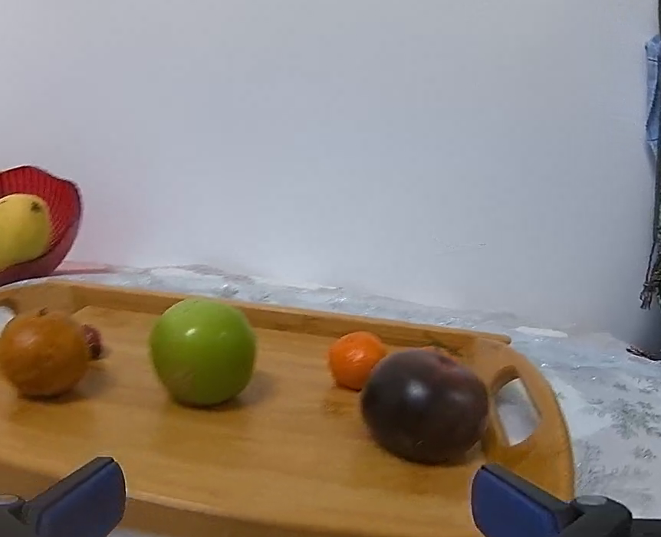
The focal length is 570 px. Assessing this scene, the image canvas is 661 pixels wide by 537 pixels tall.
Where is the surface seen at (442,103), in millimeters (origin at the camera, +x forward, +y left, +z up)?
(679, -139, 205)

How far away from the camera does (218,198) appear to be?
723mm

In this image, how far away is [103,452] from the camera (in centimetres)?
24.3

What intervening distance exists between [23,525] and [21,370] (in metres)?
0.218

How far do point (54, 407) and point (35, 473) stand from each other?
0.289 ft

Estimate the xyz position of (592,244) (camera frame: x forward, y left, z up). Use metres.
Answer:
(0.696, -0.343, 0.037)

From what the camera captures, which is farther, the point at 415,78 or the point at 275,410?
the point at 415,78

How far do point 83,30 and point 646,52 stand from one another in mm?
749

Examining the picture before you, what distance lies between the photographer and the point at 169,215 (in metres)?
0.733

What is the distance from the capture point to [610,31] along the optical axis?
2.093ft

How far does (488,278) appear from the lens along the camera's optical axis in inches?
28.21

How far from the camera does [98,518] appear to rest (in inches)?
4.02

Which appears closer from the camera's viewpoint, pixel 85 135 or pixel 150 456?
pixel 150 456

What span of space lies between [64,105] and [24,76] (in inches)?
3.41

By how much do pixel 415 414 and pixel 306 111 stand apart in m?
0.515

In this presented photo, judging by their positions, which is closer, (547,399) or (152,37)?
(547,399)

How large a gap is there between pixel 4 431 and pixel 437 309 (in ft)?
1.636

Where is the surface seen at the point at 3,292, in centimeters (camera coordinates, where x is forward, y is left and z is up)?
(35.8, 23.1, -1.2)

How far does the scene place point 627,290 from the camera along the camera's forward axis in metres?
0.702

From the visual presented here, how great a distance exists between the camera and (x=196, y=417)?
0.287 meters

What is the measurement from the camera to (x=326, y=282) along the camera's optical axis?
734 millimetres

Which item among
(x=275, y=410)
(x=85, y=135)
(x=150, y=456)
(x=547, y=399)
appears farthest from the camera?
(x=85, y=135)

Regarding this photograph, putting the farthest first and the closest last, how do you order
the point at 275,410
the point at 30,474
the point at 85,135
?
the point at 85,135 → the point at 275,410 → the point at 30,474
